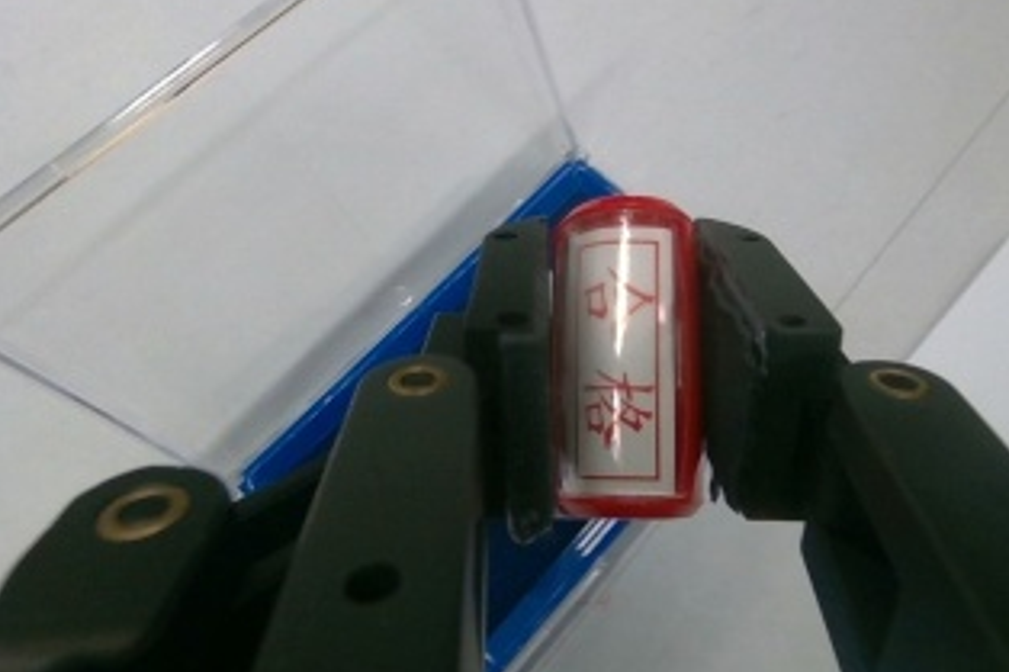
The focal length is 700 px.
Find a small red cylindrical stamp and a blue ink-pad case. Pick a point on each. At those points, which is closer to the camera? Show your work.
Small red cylindrical stamp: at (621, 358), depth ≈ 10.1 cm
Blue ink-pad case: at (557, 580), depth ≈ 17.2 cm
Compare the depths: 10.1 < 17.2
Closer to the camera: small red cylindrical stamp
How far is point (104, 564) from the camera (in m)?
0.055
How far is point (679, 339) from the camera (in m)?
0.102
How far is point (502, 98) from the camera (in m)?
0.235
